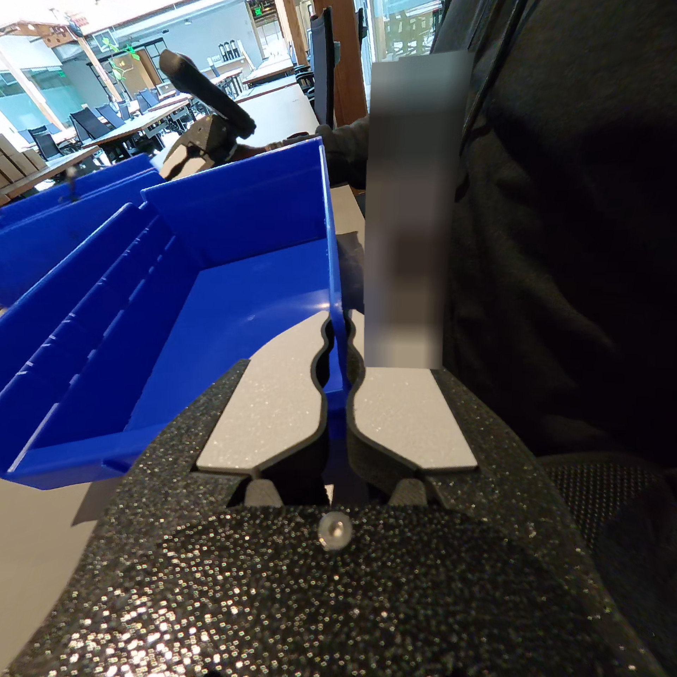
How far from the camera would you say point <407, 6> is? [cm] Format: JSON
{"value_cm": 392.6}
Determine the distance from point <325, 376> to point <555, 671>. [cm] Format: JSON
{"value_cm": 8.1}
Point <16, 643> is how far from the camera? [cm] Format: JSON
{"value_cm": 14.8}
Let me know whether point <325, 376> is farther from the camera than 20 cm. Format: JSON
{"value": false}
